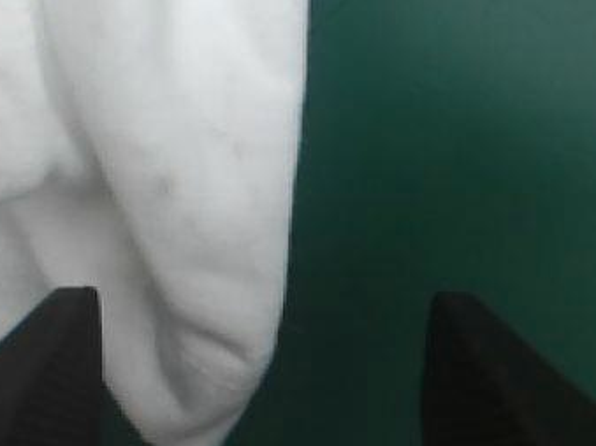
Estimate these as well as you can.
Q1. what depth is the T-shirt near x=167, y=185 at
Options: 115 millimetres | 53 millimetres
A1. 115 millimetres

Q2. Next, the distance between the surface at x=167, y=109 and the T-shirt near x=167, y=185.
A2. 10 millimetres

Q3. Say the depth of the surface at x=593, y=58.
Options: 32 millimetres | 16 millimetres | 134 millimetres | 66 millimetres
A3. 134 millimetres

Q4. Which is nearer to us in this shot, the surface at x=326, y=345 or the surface at x=243, y=308?
Options: the surface at x=243, y=308 | the surface at x=326, y=345
A4. the surface at x=243, y=308

